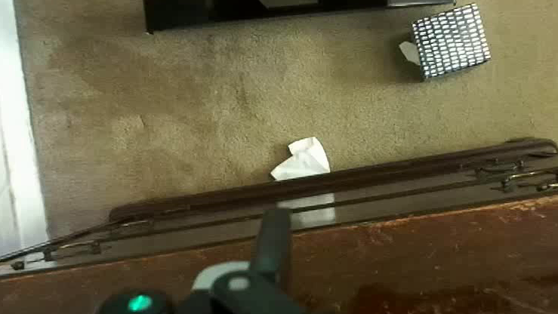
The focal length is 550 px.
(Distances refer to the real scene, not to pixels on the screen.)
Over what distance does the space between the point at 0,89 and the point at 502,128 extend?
1.077 metres

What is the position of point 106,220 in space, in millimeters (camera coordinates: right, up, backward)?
(-386, -143, -1302)

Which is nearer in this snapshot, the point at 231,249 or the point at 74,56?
the point at 231,249

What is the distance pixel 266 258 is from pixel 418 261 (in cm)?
31.7

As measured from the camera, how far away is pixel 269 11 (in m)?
1.138

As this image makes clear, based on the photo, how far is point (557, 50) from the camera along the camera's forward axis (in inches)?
44.45

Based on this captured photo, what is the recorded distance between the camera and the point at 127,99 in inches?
50.14

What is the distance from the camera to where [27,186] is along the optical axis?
50.91 inches

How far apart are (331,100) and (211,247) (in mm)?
796

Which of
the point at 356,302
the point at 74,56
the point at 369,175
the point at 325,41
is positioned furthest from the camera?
the point at 74,56

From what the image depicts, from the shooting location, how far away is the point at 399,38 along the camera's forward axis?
3.827 ft

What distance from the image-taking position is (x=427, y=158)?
113.3cm

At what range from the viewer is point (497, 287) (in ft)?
1.344

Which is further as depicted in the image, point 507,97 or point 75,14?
point 75,14

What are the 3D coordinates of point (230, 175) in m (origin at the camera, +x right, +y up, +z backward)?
(-0.104, -0.041, -1.242)

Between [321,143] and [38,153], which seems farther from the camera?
[38,153]

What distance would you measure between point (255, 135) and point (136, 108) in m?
0.274

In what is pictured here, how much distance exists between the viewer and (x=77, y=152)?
4.281 ft

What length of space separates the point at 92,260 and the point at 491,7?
0.990 metres

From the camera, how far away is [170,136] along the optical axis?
1.261 meters

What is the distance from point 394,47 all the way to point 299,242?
0.829 m

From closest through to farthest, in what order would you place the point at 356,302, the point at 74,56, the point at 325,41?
the point at 356,302
the point at 325,41
the point at 74,56

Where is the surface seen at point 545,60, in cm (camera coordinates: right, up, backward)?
(57.0, 20.7, -113.3)
